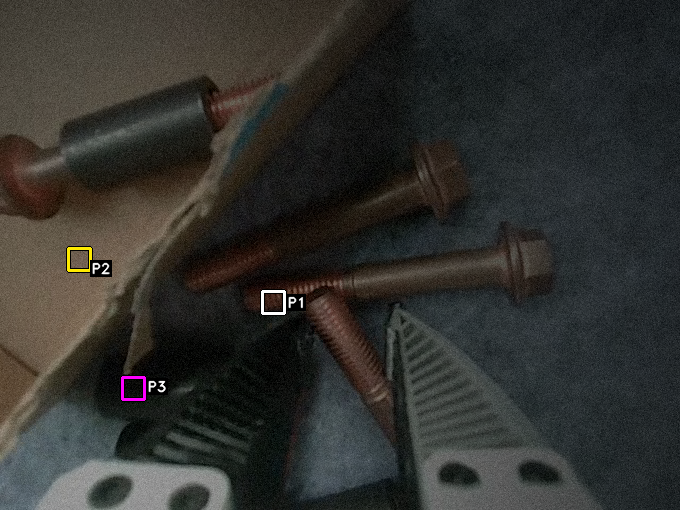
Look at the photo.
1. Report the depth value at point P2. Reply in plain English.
The depth of point P2 is 13.4 cm.
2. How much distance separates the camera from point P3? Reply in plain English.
In this image, the depth of point P3 is roughly 12.7 cm.
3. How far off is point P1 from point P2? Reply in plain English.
Measured point to point, point P2 and point P1 are 5.7 cm apart.
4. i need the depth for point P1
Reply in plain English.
The z-distance from the camera to point P1 is 12.6 cm.
